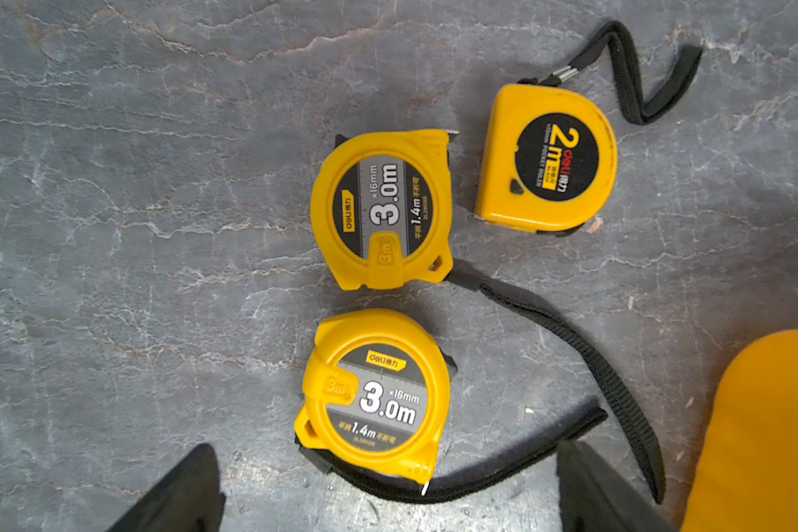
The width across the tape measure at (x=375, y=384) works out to 6 centimeters.
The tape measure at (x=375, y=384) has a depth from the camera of 16 centimeters.
